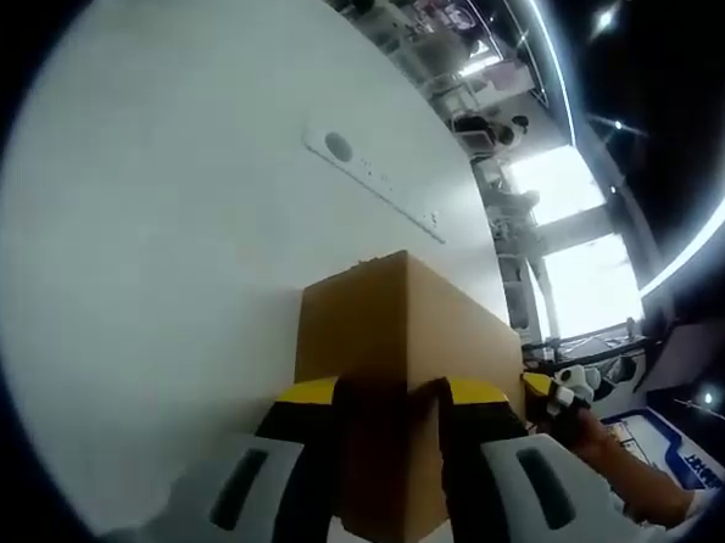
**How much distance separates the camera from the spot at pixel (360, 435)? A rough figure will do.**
roughly 11 centimeters

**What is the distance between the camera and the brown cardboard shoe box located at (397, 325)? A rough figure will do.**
roughly 12 centimeters

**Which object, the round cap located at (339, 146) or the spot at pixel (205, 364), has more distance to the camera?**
the round cap located at (339, 146)

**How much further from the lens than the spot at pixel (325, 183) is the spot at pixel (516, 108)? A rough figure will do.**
roughly 314 centimeters

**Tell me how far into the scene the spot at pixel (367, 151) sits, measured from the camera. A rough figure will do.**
roughly 32 centimeters

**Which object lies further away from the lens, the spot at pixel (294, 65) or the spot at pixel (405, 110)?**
the spot at pixel (405, 110)

